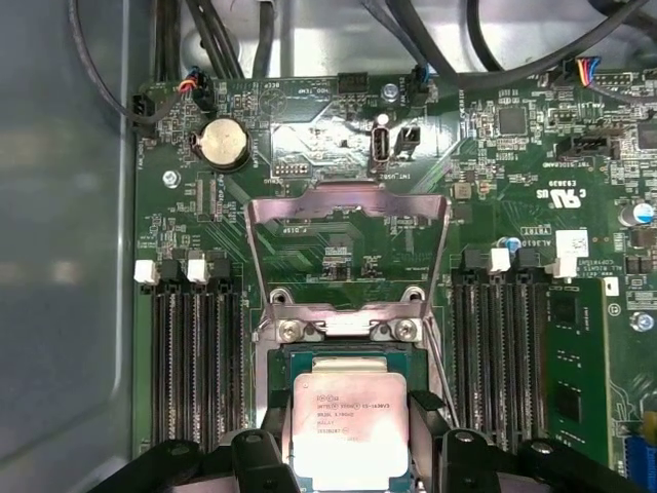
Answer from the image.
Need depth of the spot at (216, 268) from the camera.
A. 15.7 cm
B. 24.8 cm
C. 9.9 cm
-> A.
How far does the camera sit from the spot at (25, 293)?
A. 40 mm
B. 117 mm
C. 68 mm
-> B.
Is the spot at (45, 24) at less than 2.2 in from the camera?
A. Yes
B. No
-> B.
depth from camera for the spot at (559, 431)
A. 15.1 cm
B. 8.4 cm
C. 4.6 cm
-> A.
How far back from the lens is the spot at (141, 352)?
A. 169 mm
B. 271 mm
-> A.
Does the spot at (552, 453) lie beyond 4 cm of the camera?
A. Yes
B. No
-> A.
